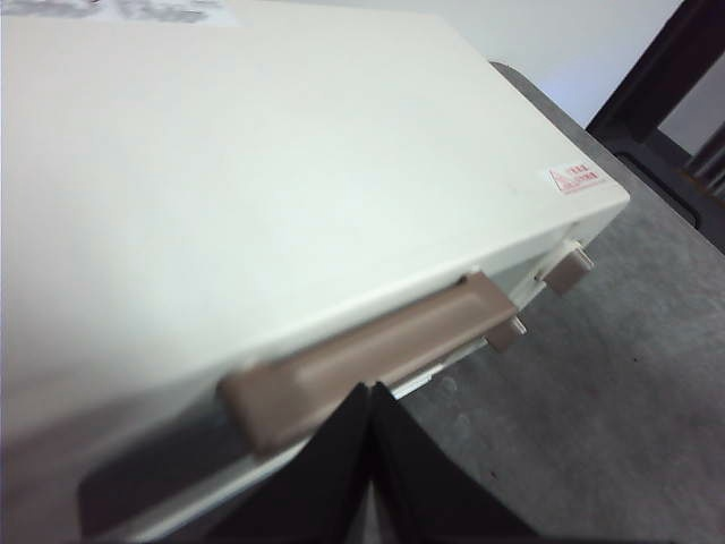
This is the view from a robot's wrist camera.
Q1. How far off is the handle at <364, 368> from whoever took this picture? Use a full sentence.
A1. The handle at <364, 368> lies at roughly 183 mm from the camera.

Q2. How far to the side of the end effector does the handle at <364, 368> lie? Use a full sentence.
A2. Measured sideways from the fingers, the position of the handle at <364, 368> is 4 mm left.

